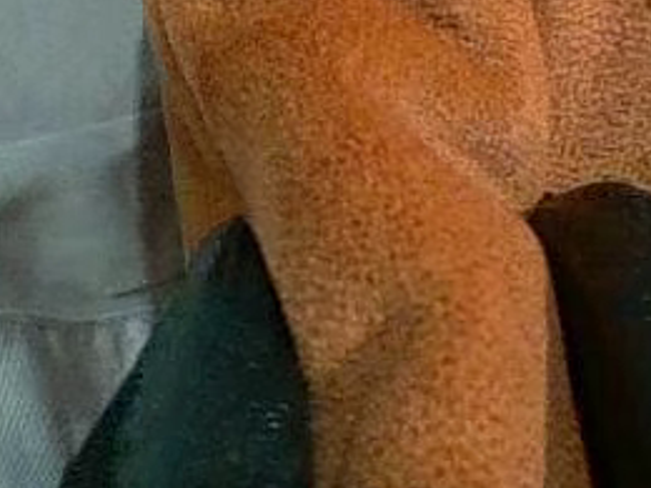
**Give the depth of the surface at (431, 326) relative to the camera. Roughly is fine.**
7 cm

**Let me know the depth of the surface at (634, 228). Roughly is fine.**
8 cm

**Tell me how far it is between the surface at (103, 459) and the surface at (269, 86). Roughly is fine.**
3 cm

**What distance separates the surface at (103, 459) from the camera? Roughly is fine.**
6 cm

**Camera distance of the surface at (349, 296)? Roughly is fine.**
7 cm

